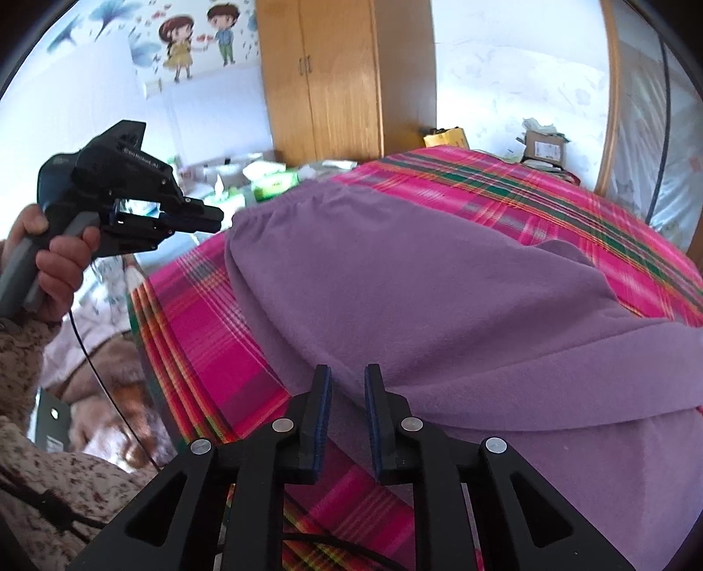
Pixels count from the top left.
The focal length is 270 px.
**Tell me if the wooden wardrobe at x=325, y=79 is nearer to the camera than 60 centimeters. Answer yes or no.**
no

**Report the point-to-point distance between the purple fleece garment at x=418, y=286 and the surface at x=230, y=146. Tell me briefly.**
Just about 158.7 centimeters.

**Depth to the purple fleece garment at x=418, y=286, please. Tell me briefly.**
It's about 18.0 centimeters away.

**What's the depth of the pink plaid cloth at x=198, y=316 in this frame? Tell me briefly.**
Roughly 19.9 centimeters from the viewpoint.

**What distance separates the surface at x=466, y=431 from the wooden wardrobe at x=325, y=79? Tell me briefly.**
Close to 136.2 centimeters.

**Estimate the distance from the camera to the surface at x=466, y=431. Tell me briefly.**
Depth: 11.5 centimeters.

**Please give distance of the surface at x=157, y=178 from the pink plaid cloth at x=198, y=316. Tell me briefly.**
roughly 11.7 centimeters

